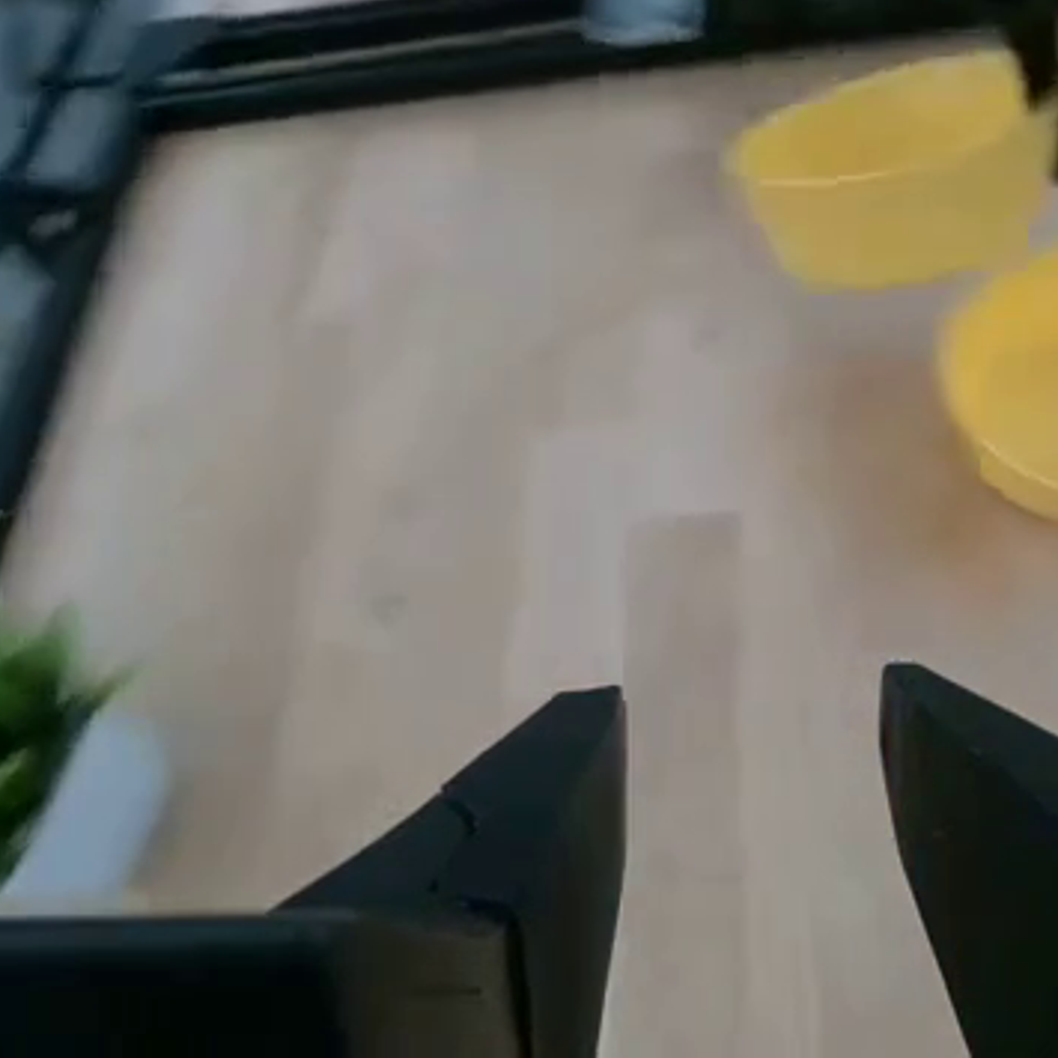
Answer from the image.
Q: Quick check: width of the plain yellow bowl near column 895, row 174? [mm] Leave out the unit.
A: 102
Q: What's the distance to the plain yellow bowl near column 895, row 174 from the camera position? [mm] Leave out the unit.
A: 298
